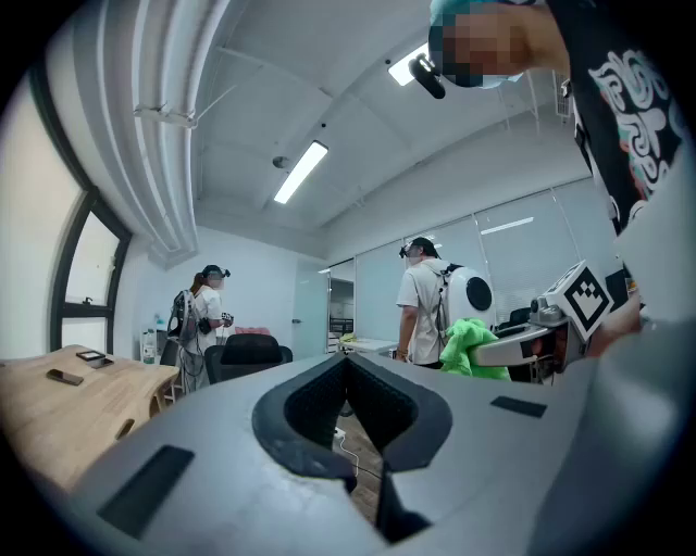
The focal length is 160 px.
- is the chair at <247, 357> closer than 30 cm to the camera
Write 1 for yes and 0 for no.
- 0
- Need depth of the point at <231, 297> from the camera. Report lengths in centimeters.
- 260.2 cm
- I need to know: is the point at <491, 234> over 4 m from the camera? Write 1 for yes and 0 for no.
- 0
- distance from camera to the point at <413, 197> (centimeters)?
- 241.7 cm
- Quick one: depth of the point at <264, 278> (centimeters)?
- 307.4 cm
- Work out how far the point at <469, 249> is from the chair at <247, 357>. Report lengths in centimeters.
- 245.0 cm
